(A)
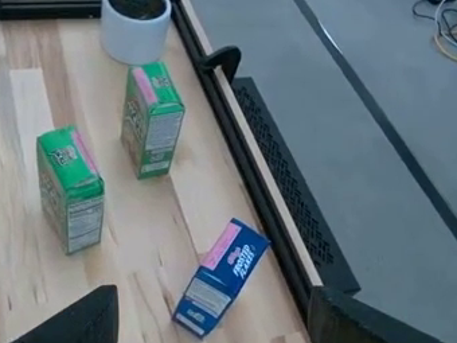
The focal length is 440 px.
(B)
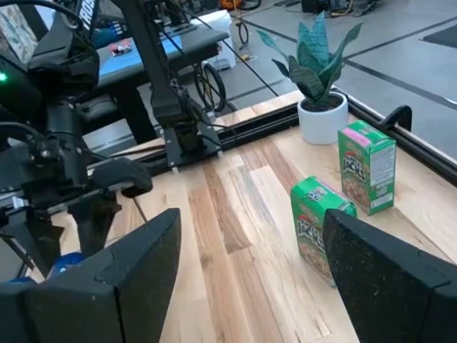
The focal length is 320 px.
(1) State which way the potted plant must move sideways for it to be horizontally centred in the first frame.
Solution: right
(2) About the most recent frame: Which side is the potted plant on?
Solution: right
